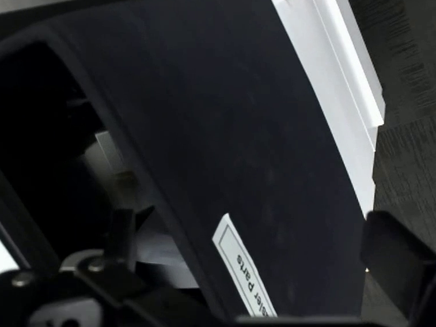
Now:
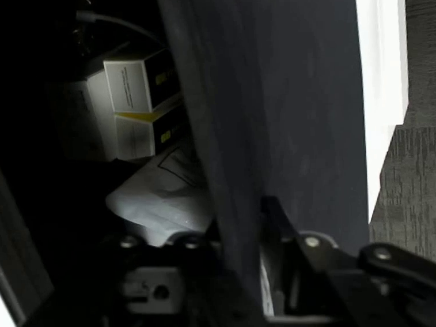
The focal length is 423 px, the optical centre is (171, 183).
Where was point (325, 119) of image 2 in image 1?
[283, 133]
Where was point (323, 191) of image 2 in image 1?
[298, 192]
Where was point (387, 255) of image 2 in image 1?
on the gripper
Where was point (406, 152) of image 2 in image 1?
[401, 149]
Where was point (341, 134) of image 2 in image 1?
[305, 143]
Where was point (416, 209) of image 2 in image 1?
[428, 200]
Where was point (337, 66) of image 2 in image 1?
[285, 90]
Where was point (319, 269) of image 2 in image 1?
on the gripper
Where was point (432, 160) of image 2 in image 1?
[428, 150]
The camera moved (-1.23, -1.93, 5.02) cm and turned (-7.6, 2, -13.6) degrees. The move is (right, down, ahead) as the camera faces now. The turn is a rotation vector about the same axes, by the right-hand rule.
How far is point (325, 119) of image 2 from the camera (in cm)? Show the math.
Match in image 1: (283, 133)
Lens distortion: small
Corrected for the turn = (283, 133) rotated by (7.6, -2, 13.6) degrees = (285, 103)
Parallax in x = 285 - 325 = -40 px
Pixels from centre = 285 - 171 = 114 px
Depth = (focal length * move right - pixels from centre * move ahead) / parallax = (423 * (-1.23) - 114 * 5.02) / (-40) = (-520.29 - 572.28) / (-40) = -1092.57 / (-40) = 27.3 cm
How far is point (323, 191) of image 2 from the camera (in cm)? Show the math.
Match in image 1: (298, 192)
Lens distortion: small
Corrected for the turn = (298, 192) rotated by (7.6, -2, 13.6) degrees = (283, 164)
Parallax in x = 283 - 323 = -40 px
Pixels from centre = 283 - 171 = 112 px
Depth = (focal length * move right - pixels from centre * move ahead) / parallax = (423 * (-1.23) - 112 * 5.02) / (-40) = (-520.29 - 562.24) / (-40) = -1082.53 / (-40) = 27.1 cm
